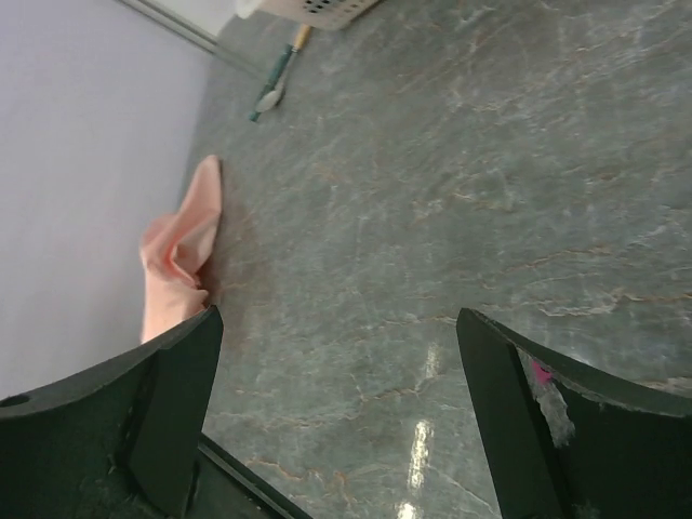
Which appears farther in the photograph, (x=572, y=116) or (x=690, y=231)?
(x=572, y=116)

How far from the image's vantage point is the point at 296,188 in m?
0.467

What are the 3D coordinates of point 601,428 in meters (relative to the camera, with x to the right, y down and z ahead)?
(0.042, 0.027, 0.068)

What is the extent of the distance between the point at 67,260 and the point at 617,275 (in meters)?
0.836

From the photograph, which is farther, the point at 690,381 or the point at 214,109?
the point at 214,109

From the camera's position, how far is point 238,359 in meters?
0.478

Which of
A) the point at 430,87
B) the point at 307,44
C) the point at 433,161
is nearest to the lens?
the point at 433,161

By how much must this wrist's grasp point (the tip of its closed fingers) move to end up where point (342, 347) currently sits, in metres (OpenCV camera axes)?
(0.000, 0.051, 0.201)

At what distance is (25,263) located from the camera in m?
0.714

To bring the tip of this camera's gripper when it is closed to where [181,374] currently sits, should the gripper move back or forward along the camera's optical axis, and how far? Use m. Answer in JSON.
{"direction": "back", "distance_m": 0.036}

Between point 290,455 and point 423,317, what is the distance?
0.183m

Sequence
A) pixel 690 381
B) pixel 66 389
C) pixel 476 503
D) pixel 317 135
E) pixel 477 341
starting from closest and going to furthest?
1. pixel 66 389
2. pixel 477 341
3. pixel 690 381
4. pixel 476 503
5. pixel 317 135

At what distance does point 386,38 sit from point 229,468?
1.518ft

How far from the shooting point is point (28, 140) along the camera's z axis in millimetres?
718

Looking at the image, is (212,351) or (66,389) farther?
(212,351)

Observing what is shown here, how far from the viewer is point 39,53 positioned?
729mm

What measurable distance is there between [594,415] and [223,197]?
610 mm

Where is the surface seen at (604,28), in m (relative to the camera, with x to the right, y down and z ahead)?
(0.151, -0.134, 0.242)

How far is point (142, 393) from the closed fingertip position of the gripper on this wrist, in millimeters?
72

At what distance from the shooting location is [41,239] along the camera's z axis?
729 millimetres

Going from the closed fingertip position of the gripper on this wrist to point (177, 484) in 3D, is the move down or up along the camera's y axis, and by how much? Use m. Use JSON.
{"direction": "down", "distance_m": 0.039}

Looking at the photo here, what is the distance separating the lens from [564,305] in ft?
0.733

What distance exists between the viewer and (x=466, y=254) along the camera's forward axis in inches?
10.98

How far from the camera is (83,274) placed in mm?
769

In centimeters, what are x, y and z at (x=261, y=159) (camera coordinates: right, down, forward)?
(-11.0, -13.3, 55.7)

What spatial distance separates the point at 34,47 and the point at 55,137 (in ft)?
0.507

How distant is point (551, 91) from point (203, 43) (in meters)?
0.851
